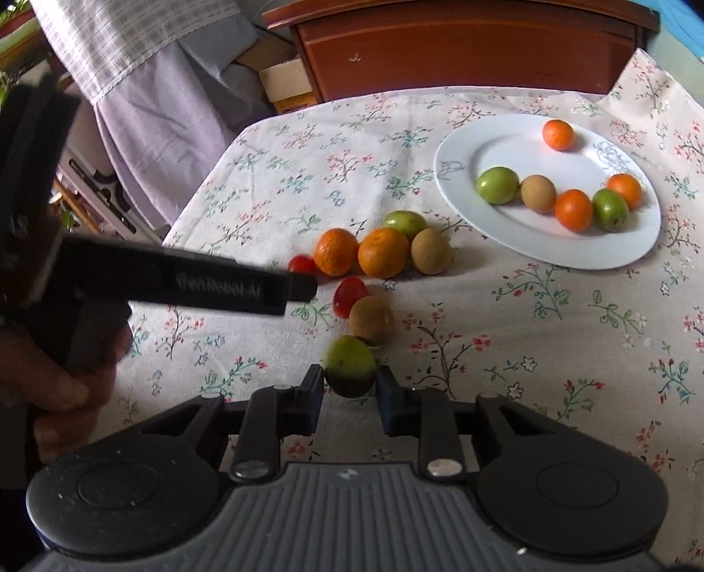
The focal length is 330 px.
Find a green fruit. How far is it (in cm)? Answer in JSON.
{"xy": [348, 362], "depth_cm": 14.2}
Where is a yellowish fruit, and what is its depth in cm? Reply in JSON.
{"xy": [431, 251], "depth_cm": 19.7}
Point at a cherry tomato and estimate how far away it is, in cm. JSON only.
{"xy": [350, 291], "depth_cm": 20.4}
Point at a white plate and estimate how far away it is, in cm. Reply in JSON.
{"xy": [509, 141], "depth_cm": 26.5}
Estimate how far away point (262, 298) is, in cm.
13.3
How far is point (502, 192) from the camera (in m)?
0.209
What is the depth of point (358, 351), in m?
0.145
